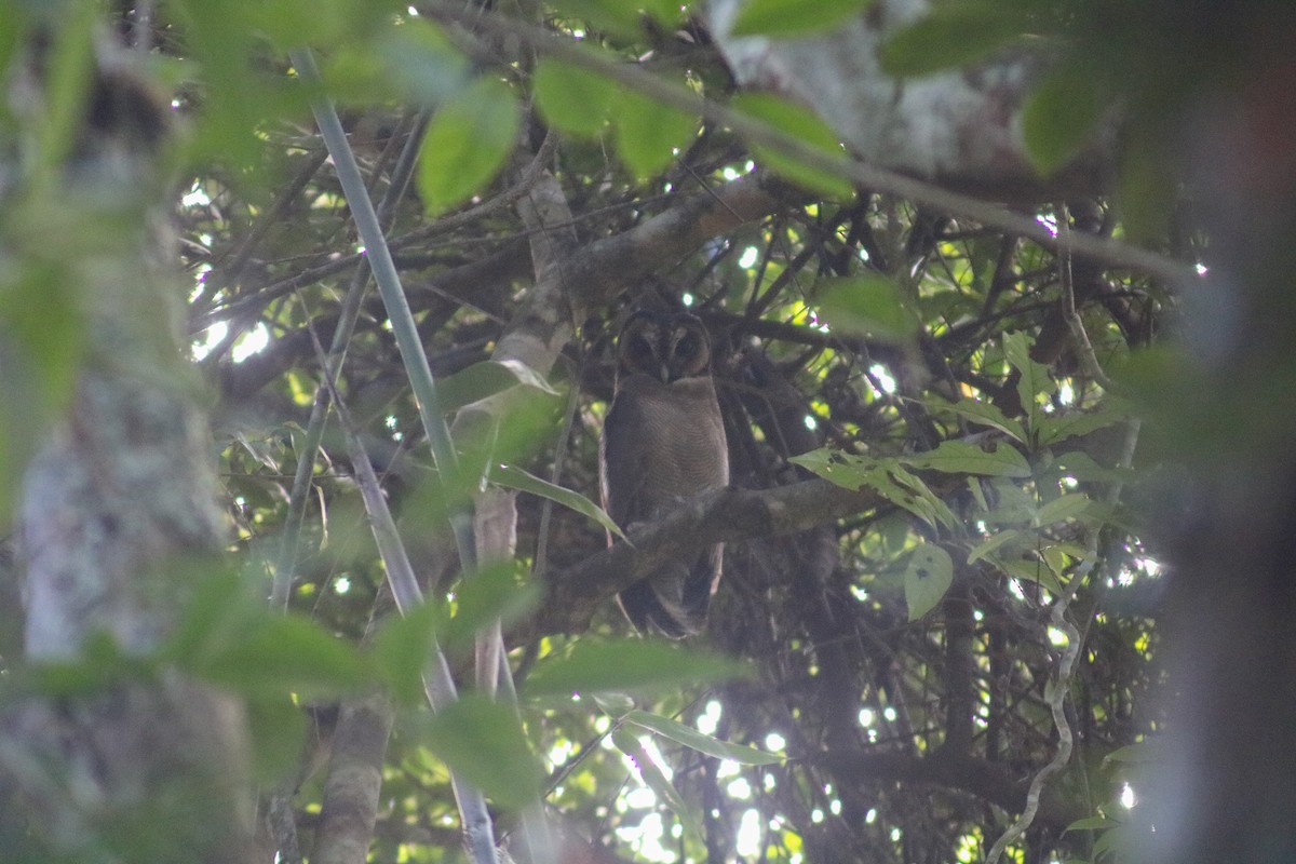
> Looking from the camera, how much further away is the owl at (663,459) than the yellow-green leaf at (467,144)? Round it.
52 inches
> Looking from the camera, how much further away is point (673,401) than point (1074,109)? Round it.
54 inches
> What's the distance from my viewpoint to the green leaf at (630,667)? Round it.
42 inches
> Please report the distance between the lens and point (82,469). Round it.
45 inches
